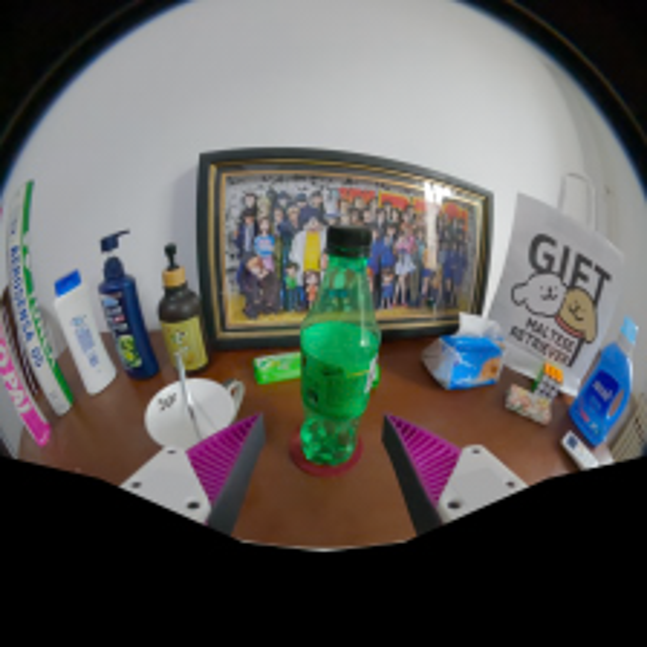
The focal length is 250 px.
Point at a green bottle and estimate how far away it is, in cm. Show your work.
Position in the image: (339, 333)
Edges: (301, 345), (379, 345)
Size in the image = 379 - 301 = 78 px
Actual size ≈ 5.7 cm
Depth = focal length × actual size / size in the image = 250 × 5.7 / 78 = 18.3 cm
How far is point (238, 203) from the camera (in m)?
0.374
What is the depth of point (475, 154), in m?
0.437
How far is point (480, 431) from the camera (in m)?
0.295
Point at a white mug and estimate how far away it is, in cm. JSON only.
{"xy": [166, 420], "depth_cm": 20.9}
